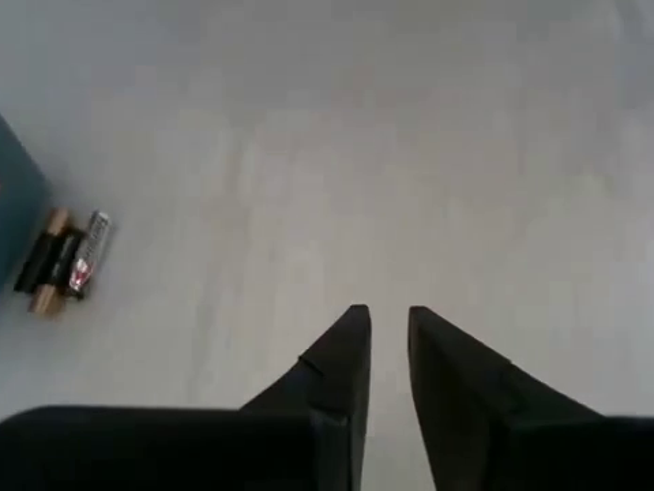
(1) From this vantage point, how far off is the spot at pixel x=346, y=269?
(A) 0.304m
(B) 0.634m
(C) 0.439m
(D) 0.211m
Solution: (D) 0.211m
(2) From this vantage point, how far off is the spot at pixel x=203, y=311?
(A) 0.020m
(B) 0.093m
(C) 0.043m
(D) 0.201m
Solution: (D) 0.201m
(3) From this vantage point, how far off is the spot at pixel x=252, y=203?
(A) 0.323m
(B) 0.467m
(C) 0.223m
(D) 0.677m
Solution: (C) 0.223m
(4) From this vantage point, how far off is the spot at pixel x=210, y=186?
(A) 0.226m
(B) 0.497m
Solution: (A) 0.226m
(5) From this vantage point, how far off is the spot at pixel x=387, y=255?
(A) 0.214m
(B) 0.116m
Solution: (A) 0.214m
